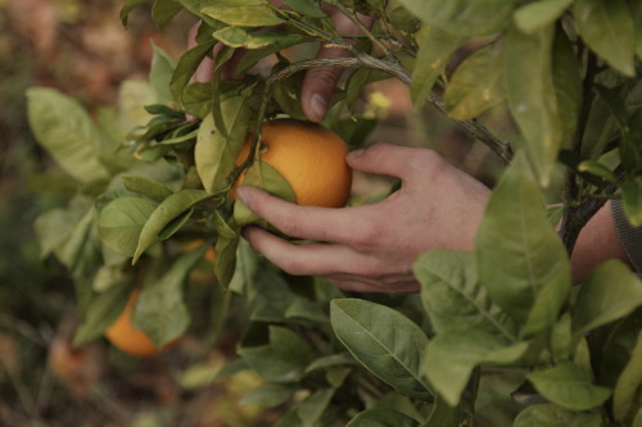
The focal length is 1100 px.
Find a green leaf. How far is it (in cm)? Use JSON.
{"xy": [521, 251], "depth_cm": 52.5}
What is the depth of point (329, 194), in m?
0.715
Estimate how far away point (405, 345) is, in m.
0.621
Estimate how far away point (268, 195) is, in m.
0.678
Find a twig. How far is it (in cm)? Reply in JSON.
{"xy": [389, 69], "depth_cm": 62.1}
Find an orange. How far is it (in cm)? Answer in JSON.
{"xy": [306, 160], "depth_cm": 69.2}
